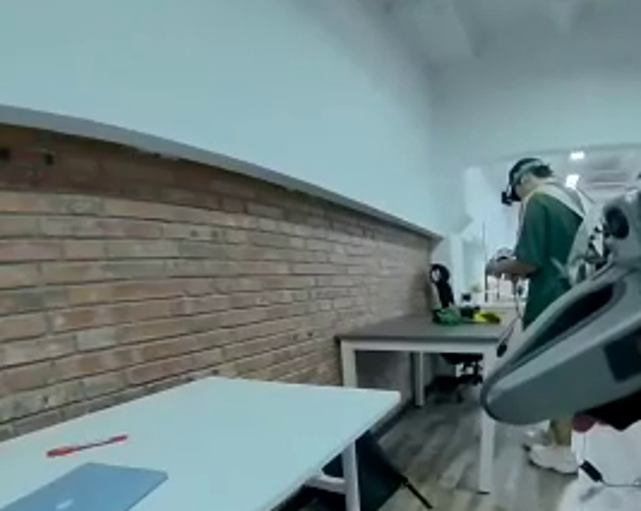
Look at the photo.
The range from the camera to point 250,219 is 1446mm.
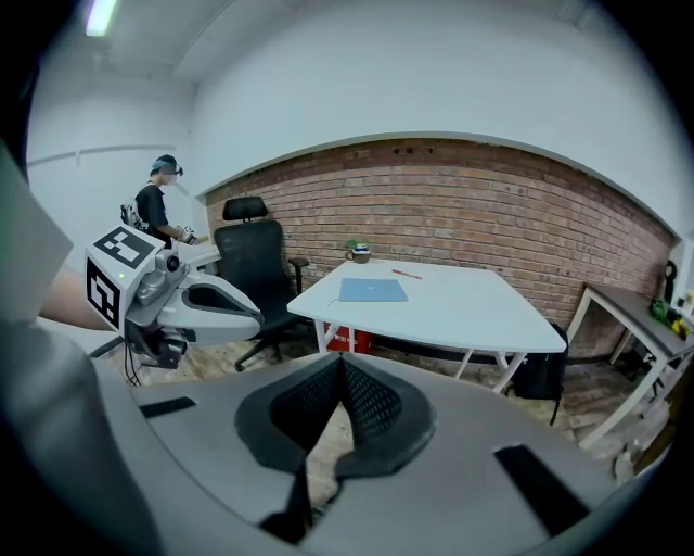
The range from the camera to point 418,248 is 932mm.
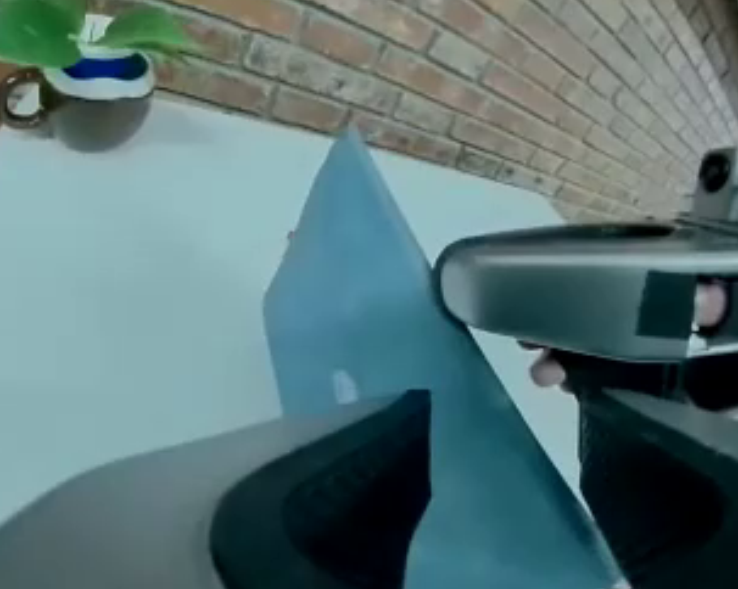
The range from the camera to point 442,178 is 542mm.
